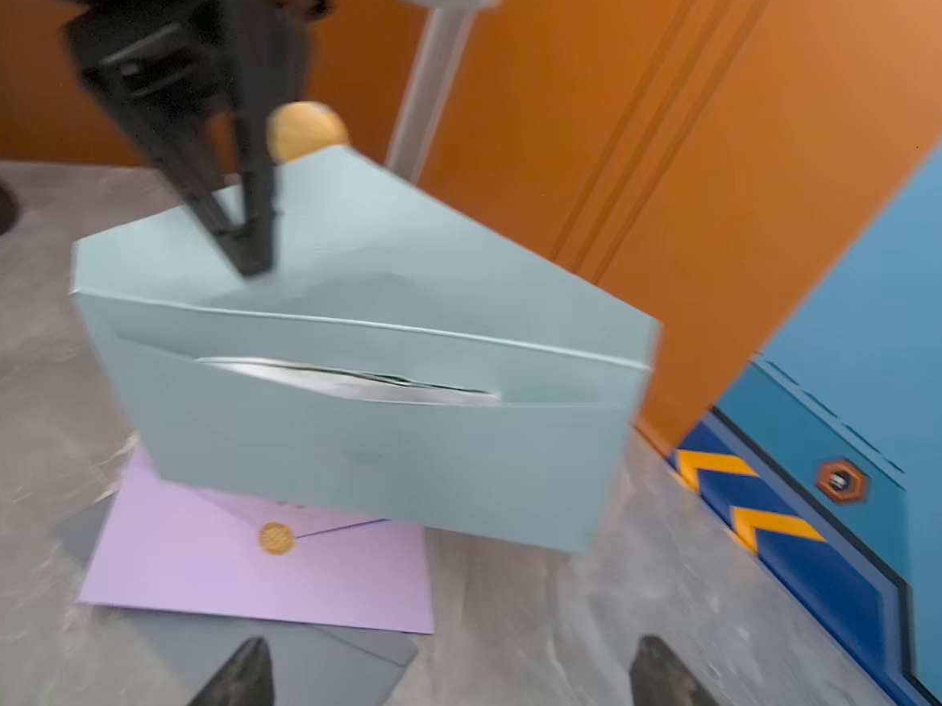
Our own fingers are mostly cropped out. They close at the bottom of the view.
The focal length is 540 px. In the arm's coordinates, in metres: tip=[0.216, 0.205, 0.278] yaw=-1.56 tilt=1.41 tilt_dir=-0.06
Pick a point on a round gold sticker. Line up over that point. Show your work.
Round gold sticker: pixel (278, 538)
Spot straight below the gripper: below the picture
Offset right in the picture ≈ -0.032 m
Offset up in the picture ≈ 0.186 m
Picture right, in the arm's axes = (cos(yaw), sin(yaw)) = (cos(-1.56), sin(-1.56)) = (0.011, -1.000)
Picture up, in the arm's axes = (-sin(yaw), cos(yaw)) = (1.000, 0.011)
Move = offset right · picture right + offset up · picture up = -0.032 · (0.011, -1.000) + 0.186 · (1.000, 0.011) = (0.186, 0.034) m
Target = tip + move = (0.216, 0.205) + (0.186, 0.034) = (0.402, 0.239) m
Distance to move = √(0.186² + 0.034²) = 0.189 m
Lined up before moving (within 0.02 m)? 0.189 ≥ 0.02, so no
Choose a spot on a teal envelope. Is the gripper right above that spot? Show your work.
Teal envelope: pixel (396, 294)
Spot straight below the gripper: below the picture
Offset right in the picture ≈ -0.019 m
Offset up in the picture ≈ 0.125 m
Picture right, in the arm's axes = (cos(yaw), sin(yaw)) = (cos(-1.56), sin(-1.56)) = (0.011, -1.000)
Picture up, in the arm's axes = (-sin(yaw), cos(yaw)) = (1.000, 0.011)
Move = offset right · picture right + offset up · picture up = -0.019 · (0.011, -1.000) + 0.125 · (1.000, 0.011) = (0.125, 0.020) m
Target = tip + move = (0.216, 0.205) + (0.125, 0.020) = (0.341, 0.225) m
Distance to move = √(0.125² + 0.020²) = 0.127 m
Lined up (within 0.02 m)? 0.127 ≥ 0.02, so no
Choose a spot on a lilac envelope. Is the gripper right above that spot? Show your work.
Lilac envelope: pixel (181, 555)
Spot straight below the gripper: below the picture
Offset right in the picture ≈ -0.086 m
Offset up in the picture ≈ 0.159 m
Picture right, in the arm's axes = (cos(yaw), sin(yaw)) = (cos(-1.56), sin(-1.56)) = (0.011, -1.000)
Picture up, in the arm's axes = (-sin(yaw), cos(yaw)) = (1.000, 0.011)
Move = offset right · picture right + offset up · picture up = -0.086 · (0.011, -1.000) + 0.159 · (1.000, 0.011) = (0.158, 0.088) m
Target = tip + move = (0.216, 0.205) + (0.158, 0.088) = (0.374, 0.293) m
Distance to move = √(0.158² + 0.088²) = 0.181 m
Lined up (within 0.02 m)? 0.181 ≥ 0.02, so no
